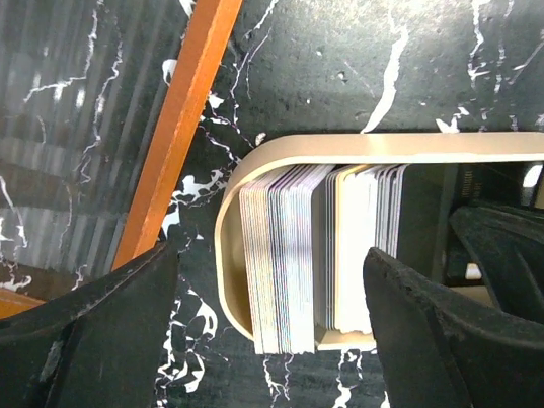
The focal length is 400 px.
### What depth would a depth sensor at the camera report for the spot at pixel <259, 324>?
17.8 centimetres

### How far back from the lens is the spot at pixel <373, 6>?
17.2 centimetres

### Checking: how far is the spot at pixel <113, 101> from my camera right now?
18.7 centimetres

